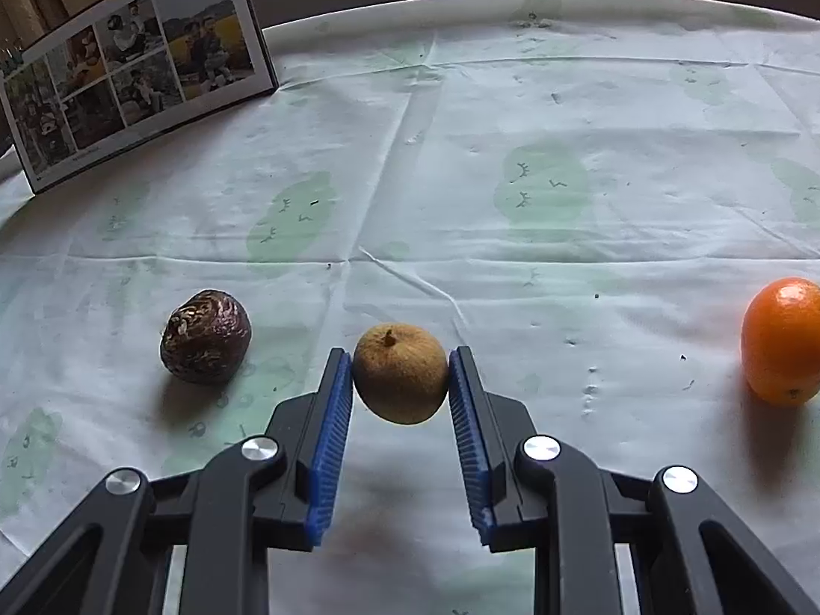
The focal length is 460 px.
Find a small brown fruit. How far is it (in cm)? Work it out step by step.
Position in the image: (398, 366)
Edge pixels: (399, 324), (399, 424)
Apparent size = 424 - 324 = 100 px
Actual size ≈ 2.6 cm
Depth = focal length * actual size / apparent size = 460 * 2.6 / 100 = 12.0 cm
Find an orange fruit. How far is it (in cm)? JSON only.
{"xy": [788, 329], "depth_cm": 9.6}
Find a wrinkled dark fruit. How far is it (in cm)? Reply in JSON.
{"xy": [207, 336], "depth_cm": 15.8}
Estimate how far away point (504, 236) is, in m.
0.19
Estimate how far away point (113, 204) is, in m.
0.30
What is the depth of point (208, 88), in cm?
35.3
